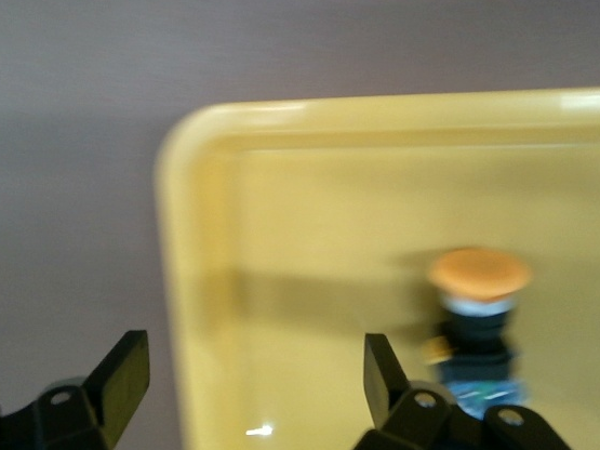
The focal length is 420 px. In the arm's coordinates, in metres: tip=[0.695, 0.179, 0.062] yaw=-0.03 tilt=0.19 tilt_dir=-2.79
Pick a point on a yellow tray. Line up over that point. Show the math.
Yellow tray: pixel (309, 211)
Going straight down, the gripper lands at: (285, 286)
Offset right in the image ≈ 0.013 m
Offset up in the image ≈ 0.041 m
Image right, in the arm's axes = (cos(yaw), sin(yaw)) = (cos(-0.03), sin(-0.03)) = (1.000, -0.030)
Image up, in the arm's axes = (-sin(yaw), cos(yaw)) = (0.030, 1.000)
Move = offset right * image right + offset up * image up = 0.013 * (1.000, -0.030) + 0.041 * (0.030, 1.000) = (0.014, 0.041) m
Goal = tip + move = (0.695, 0.179) + (0.014, 0.041) = (0.709, 0.220) m
Length of the move = sqrt(0.014^2 + 0.041^2) = 0.043 m
Lined up already (within 0.02 m)? 0.043 >= 0.02, so no
